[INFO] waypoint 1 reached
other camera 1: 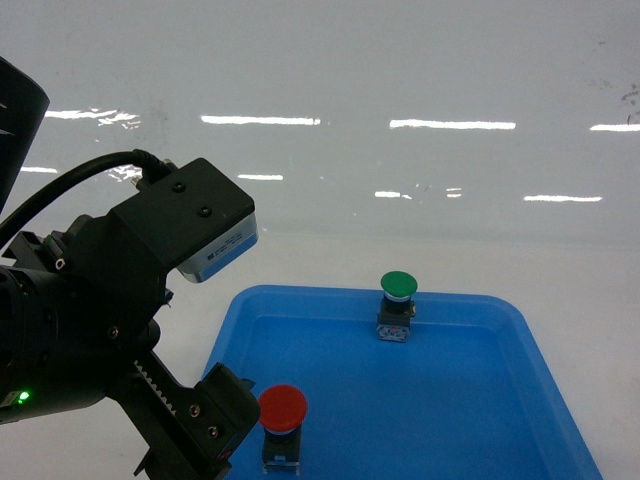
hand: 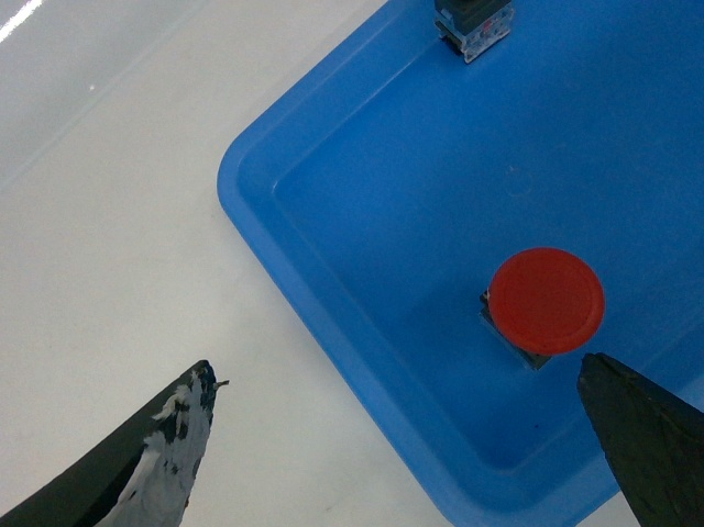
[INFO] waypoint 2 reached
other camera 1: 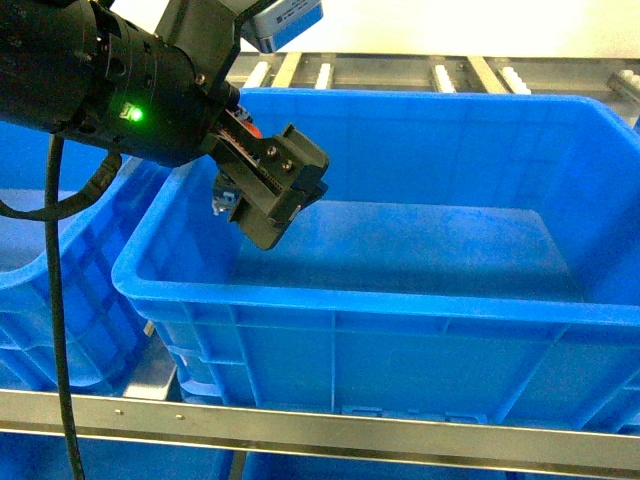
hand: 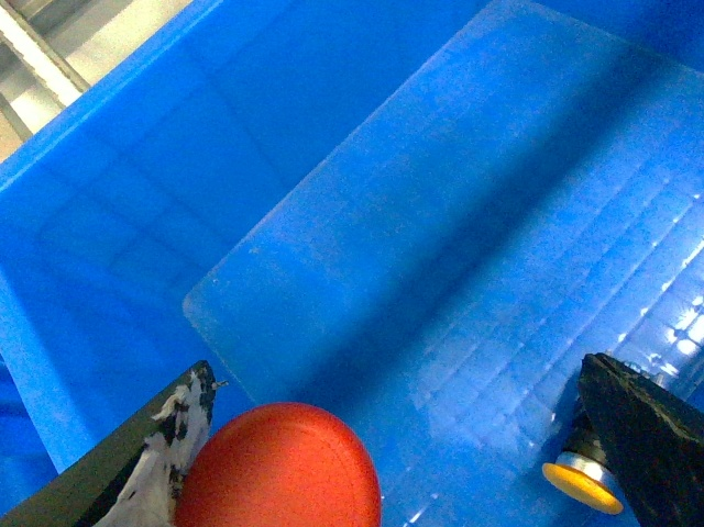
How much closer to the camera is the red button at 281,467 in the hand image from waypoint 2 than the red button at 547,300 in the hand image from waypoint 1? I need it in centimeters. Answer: 7.3 cm
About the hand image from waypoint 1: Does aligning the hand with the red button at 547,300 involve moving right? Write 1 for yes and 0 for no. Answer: 1
